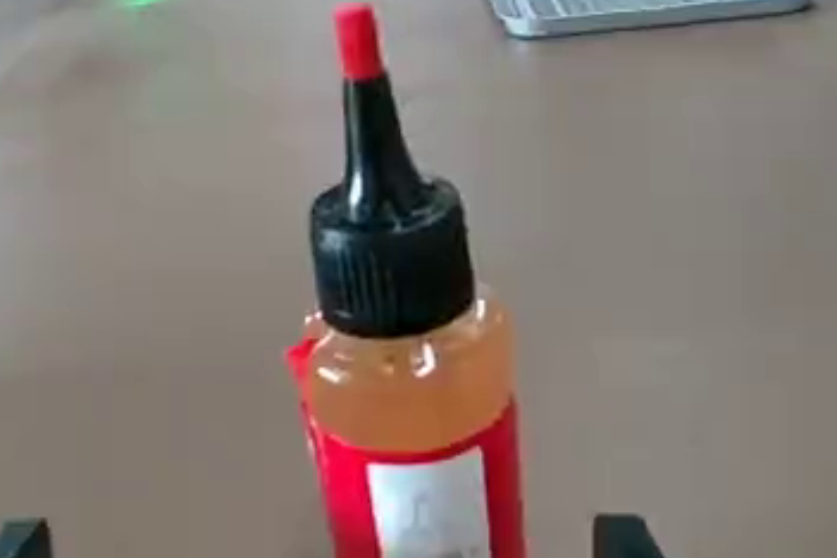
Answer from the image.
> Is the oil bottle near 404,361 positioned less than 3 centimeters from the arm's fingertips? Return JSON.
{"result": false}
